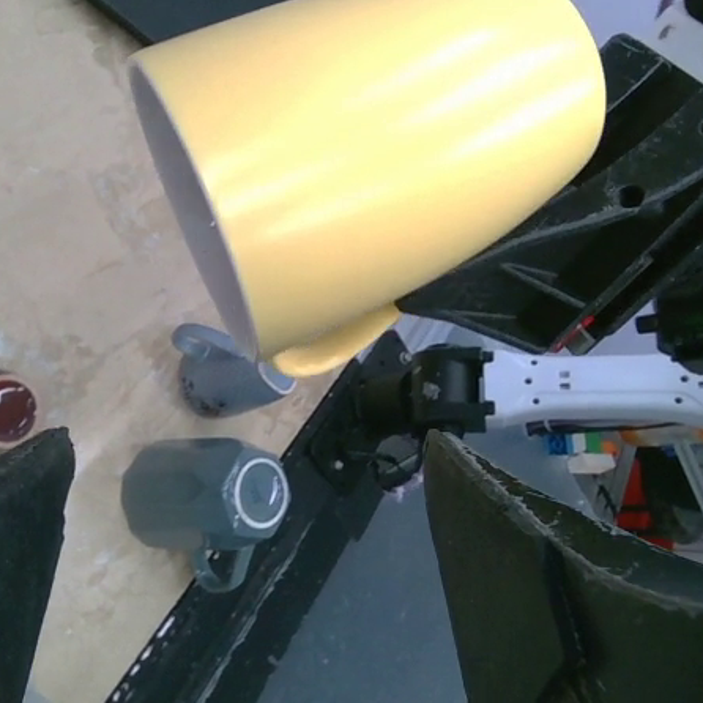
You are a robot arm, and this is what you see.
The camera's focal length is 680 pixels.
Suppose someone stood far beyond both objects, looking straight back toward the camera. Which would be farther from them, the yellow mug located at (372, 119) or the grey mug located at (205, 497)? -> the yellow mug
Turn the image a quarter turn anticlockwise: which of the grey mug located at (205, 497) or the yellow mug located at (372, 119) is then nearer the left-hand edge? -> the yellow mug
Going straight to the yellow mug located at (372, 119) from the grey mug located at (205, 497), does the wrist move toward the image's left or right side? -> right
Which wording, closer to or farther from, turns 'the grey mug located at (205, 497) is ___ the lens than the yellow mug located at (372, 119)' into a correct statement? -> farther from
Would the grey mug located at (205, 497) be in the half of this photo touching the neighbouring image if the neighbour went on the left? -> yes
